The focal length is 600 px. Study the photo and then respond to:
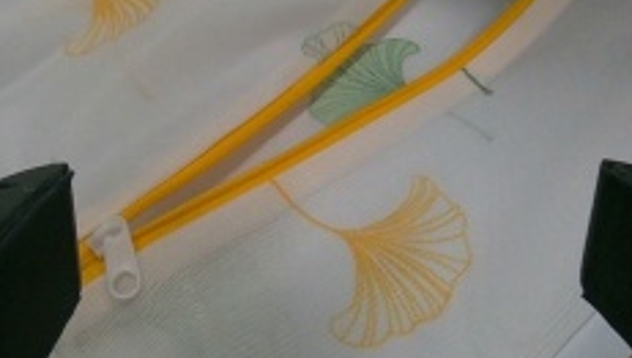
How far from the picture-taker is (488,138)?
0.189 m

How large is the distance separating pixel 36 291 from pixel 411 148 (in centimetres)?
12.7

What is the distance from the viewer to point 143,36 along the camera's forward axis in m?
0.207

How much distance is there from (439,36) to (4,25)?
0.158 meters

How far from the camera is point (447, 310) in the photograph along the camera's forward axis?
0.505ft

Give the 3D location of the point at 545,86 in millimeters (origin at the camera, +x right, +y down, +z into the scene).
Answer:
(76, -31, 204)

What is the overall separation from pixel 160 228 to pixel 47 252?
0.078 metres

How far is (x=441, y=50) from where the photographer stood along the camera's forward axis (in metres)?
0.211

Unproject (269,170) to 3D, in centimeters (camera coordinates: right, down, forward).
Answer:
(-1.4, -0.3, 17.5)

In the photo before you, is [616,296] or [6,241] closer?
[6,241]

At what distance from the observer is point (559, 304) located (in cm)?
15.8

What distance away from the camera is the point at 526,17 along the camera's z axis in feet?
0.737

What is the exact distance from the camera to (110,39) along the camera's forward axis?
0.205m

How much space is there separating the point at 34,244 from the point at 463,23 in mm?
183

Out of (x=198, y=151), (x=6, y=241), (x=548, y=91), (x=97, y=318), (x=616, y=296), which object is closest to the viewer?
(x=6, y=241)

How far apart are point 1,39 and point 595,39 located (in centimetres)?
21.4

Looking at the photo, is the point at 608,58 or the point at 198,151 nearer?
the point at 198,151

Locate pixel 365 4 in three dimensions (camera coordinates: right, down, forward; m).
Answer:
(0.018, -0.066, 0.225)

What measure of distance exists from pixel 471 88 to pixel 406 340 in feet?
0.302

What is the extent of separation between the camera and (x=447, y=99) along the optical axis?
19.8 centimetres

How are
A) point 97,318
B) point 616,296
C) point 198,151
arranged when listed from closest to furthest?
point 616,296 < point 97,318 < point 198,151

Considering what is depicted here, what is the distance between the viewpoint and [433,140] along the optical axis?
0.187 meters

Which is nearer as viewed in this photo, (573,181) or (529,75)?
(573,181)
